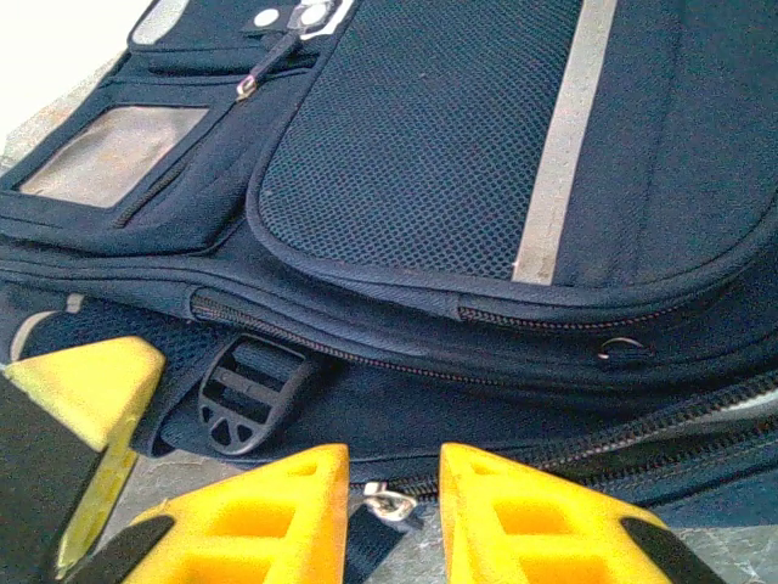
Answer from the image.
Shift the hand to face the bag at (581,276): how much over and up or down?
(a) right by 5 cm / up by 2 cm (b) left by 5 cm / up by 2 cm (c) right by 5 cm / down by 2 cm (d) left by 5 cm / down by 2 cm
a

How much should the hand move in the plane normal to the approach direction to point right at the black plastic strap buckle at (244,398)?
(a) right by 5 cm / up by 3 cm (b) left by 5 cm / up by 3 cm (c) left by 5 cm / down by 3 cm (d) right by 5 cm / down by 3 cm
c

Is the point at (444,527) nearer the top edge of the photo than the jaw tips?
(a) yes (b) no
b

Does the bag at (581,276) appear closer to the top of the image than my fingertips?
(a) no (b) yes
b

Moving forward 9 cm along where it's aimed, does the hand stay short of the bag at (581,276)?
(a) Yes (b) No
b

